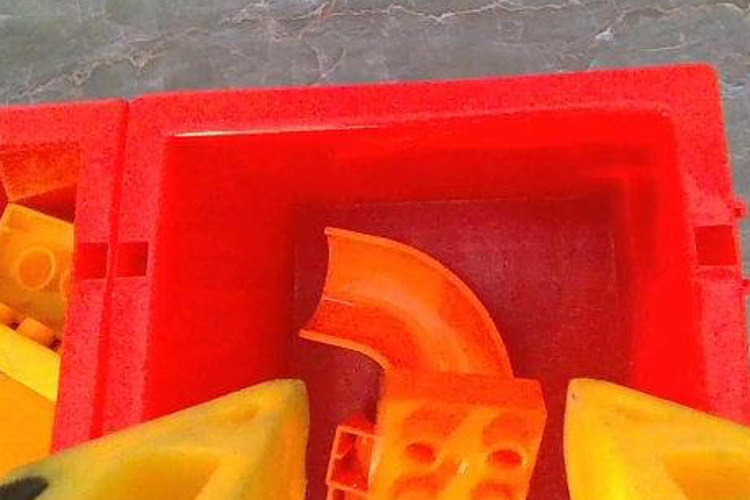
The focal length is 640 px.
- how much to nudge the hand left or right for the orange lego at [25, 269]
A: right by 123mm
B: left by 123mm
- B: left by 123mm
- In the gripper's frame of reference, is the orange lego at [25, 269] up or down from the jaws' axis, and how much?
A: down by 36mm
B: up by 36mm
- A: down by 36mm
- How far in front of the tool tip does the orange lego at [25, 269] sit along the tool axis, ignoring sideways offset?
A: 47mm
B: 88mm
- B: 88mm
